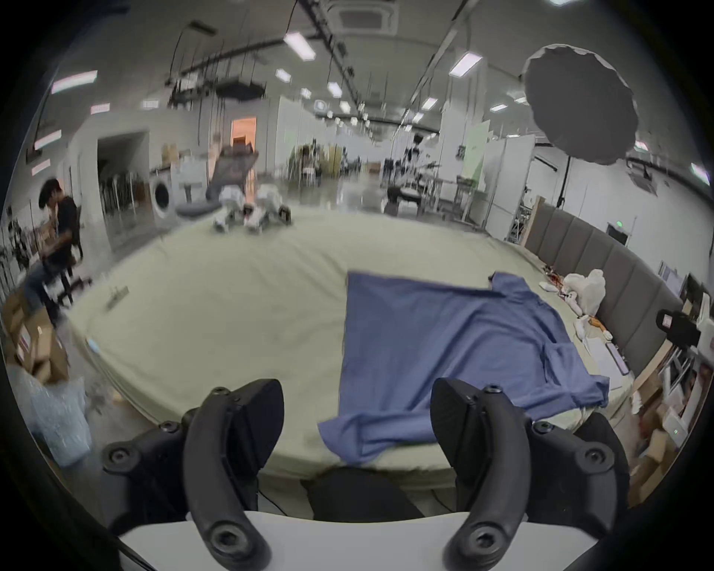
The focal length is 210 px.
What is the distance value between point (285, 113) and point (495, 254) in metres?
7.516

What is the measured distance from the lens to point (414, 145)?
344.8cm

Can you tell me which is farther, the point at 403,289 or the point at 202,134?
the point at 202,134

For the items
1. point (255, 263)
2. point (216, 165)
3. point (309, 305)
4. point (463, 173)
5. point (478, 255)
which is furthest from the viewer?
point (463, 173)

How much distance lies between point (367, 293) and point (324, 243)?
0.316 meters

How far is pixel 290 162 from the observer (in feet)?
19.040

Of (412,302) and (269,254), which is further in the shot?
(269,254)

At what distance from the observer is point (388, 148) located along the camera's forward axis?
619.0 centimetres

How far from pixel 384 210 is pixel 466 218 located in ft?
6.146

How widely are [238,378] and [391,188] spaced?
14.253 ft

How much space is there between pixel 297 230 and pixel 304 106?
7387 millimetres

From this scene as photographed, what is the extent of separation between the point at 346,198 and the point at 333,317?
4.181 m

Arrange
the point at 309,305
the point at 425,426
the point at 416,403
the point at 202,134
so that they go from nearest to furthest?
the point at 425,426 → the point at 416,403 → the point at 309,305 → the point at 202,134

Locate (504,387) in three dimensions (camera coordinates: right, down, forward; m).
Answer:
(0.263, 0.182, 0.291)

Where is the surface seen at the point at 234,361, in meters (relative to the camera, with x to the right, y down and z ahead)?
(-0.192, 0.119, 0.279)

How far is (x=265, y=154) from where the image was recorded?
564.0 cm

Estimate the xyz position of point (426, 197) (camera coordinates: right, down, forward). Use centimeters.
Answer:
(158.6, -204.8, 443.0)

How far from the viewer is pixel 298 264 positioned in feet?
1.854

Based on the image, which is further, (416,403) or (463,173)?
(463,173)

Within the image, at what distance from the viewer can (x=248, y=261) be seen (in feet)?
1.806

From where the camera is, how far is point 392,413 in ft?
0.813

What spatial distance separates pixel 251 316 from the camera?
1.220ft

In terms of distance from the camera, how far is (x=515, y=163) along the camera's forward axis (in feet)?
7.165
